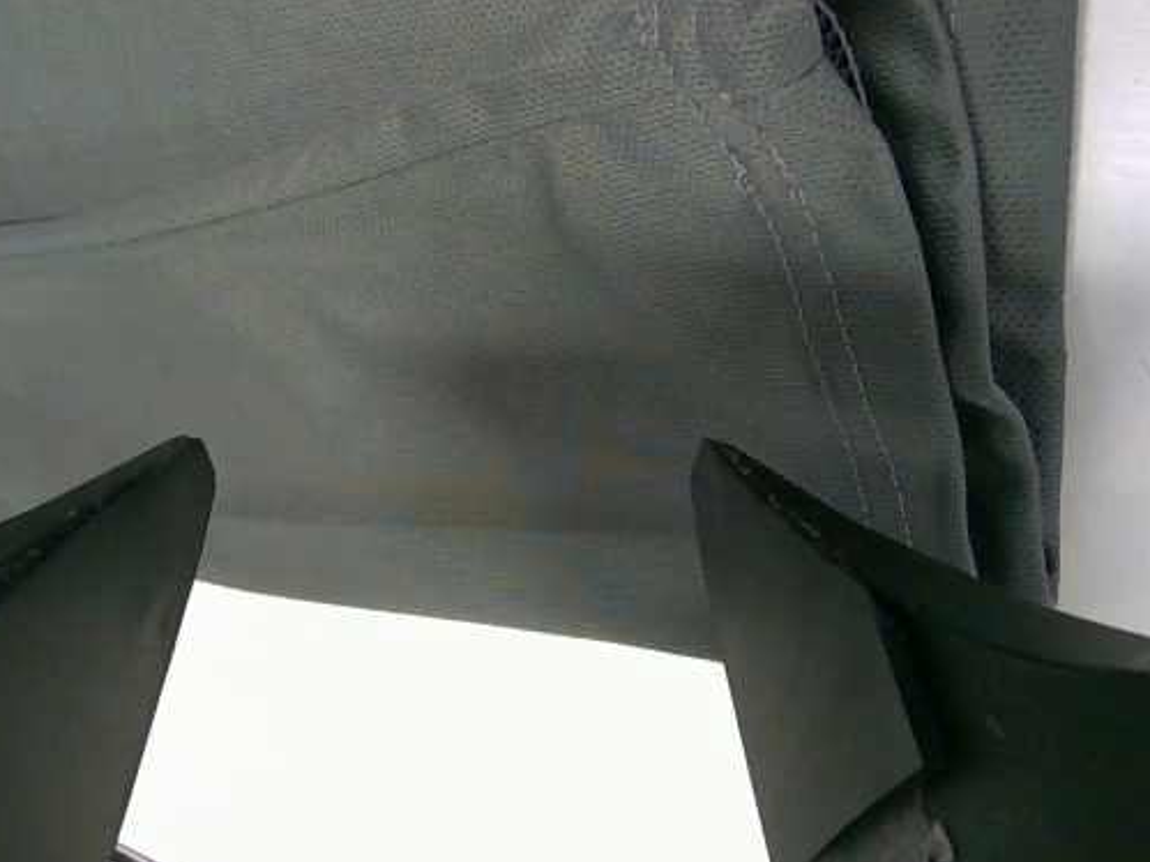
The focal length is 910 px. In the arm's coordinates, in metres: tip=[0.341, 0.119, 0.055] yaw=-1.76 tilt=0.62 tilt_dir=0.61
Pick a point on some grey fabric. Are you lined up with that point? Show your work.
Grey fabric: at (404, 148)
Going straight down, the gripper lands at: (555, 358)
Offset right in the picture ≈ -0.034 m
Offset up in the picture ≈ 0.039 m
Picture right, in the arm's axes = (cos(yaw), sin(yaw)) = (cos(-1.76), sin(-1.76)) = (-0.188, -0.982)
Picture up, in the arm's axes = (-sin(yaw), cos(yaw)) = (0.982, -0.188)
Move = offset right × picture right + offset up × picture up = -0.034 × (-0.188, -0.982) + 0.039 × (0.982, -0.188) = (0.045, 0.026) m
New position = tip + move = (0.341, 0.119) + (0.045, 0.026) = (0.386, 0.145) m
Length of the move = √(0.045² + 0.026²) = 0.052 m
Lined up (within 0.02 m)? 0.052 ≥ 0.02, so no
